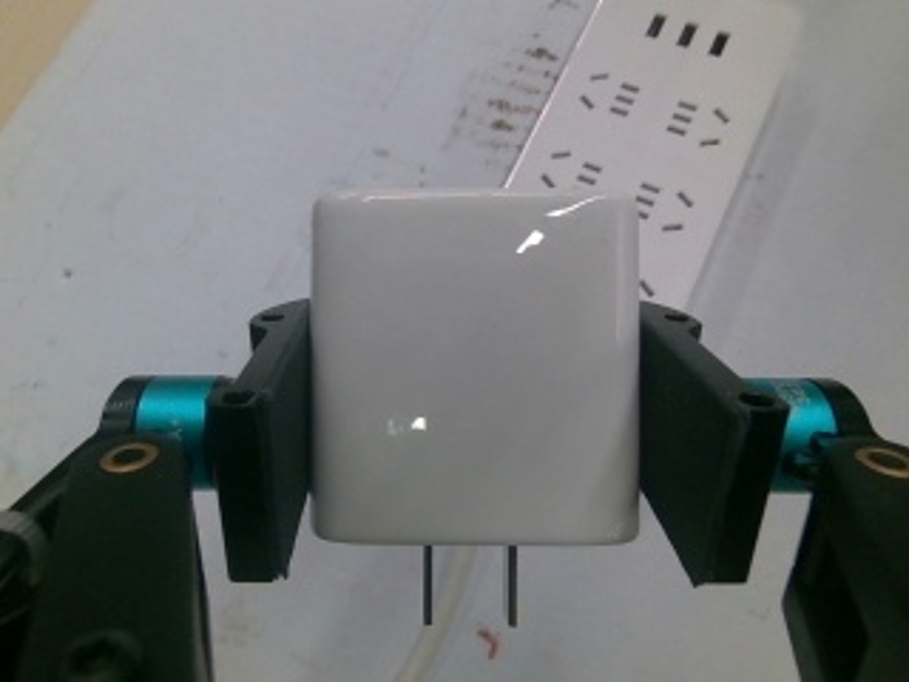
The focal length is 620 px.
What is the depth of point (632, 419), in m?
0.09
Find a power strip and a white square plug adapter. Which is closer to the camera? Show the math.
Power strip: pixel (660, 120), depth ≈ 25.9 cm
White square plug adapter: pixel (472, 367), depth ≈ 9.0 cm
Depths: 9.0 < 25.9
Closer to the camera: white square plug adapter
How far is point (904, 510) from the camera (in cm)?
6.4
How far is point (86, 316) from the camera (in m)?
0.31
